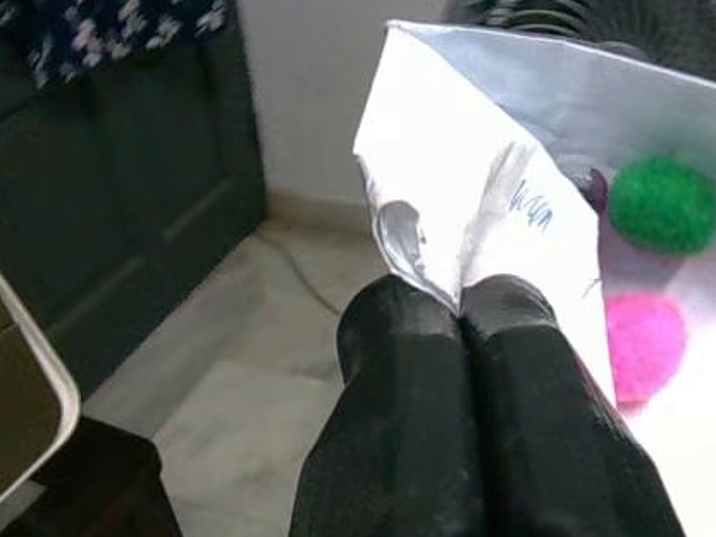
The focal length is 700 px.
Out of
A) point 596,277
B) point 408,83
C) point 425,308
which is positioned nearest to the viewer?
point 425,308

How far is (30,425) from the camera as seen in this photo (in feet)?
1.435

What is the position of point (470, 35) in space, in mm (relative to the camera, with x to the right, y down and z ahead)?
(19, -39, 118)

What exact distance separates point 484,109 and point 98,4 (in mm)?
1038

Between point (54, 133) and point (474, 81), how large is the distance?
104.7 centimetres

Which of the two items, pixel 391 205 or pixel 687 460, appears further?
pixel 687 460

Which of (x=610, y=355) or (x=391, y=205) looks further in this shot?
(x=610, y=355)

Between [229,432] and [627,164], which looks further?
[229,432]

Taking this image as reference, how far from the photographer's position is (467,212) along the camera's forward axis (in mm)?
106

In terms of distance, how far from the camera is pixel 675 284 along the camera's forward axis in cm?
13.9

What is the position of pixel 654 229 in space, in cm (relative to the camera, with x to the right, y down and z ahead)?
(5.8, -0.8, 13.4)

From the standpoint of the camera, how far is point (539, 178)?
0.125m

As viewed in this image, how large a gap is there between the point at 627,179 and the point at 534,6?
410 mm

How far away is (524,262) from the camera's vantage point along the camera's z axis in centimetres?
12.0

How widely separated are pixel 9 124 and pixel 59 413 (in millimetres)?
660

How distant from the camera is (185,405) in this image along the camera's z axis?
1.162 meters

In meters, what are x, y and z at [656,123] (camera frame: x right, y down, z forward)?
(0.056, -0.027, 0.128)

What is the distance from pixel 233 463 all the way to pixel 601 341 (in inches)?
39.16

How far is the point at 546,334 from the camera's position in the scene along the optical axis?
3.12 inches

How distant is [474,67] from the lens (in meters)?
0.120

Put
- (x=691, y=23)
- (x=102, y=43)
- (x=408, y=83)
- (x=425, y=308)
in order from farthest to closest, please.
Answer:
(x=102, y=43) → (x=691, y=23) → (x=408, y=83) → (x=425, y=308)

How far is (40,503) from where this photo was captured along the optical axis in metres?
0.518
